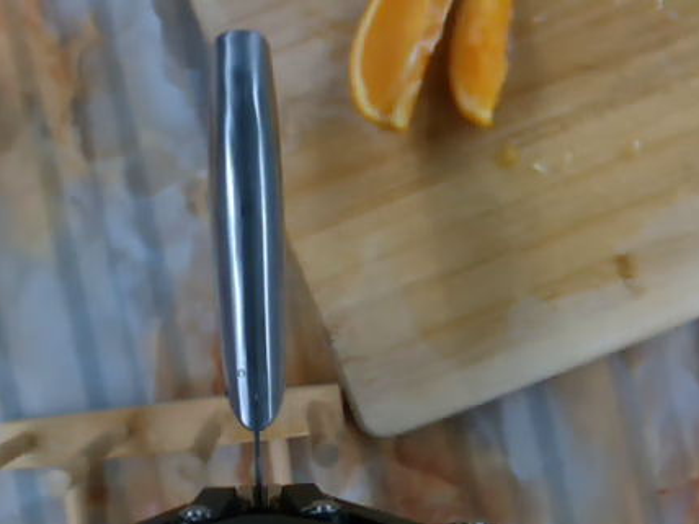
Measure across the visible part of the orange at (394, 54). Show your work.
Actual size ≈ 3.4 cm
Edges: (353, 40), (425, 66)
Size in pixels = √((425 - 353)² + (66 - 40)²) = 77 px
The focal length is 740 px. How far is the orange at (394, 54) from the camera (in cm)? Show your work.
Depth = focal length × actual size / size in pixels = 740 × 3.4 / 77 = 32.7 cm
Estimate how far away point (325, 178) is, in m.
0.330
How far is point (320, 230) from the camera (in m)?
0.329
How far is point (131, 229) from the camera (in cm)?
34.8
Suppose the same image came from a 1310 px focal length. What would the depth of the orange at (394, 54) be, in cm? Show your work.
Depth = focal length × actual size / size in pixels = 1310 × 3.4 / 77 = 57.8 cm
